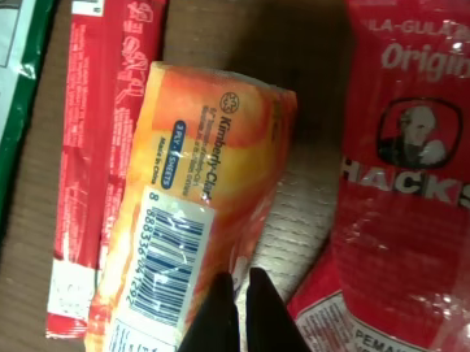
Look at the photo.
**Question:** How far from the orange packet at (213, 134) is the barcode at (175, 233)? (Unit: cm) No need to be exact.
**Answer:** 2 centimeters

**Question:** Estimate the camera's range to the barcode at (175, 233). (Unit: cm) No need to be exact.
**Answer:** 9 centimeters

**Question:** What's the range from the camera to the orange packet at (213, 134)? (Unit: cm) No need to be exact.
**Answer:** 8 centimeters

